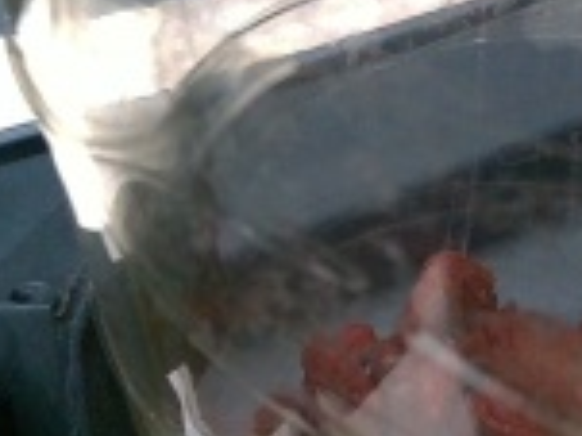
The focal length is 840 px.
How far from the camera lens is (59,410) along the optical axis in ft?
0.254

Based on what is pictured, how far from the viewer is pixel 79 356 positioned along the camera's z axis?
0.252 feet

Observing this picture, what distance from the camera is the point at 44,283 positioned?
0.079 m

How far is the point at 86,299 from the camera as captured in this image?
0.261ft
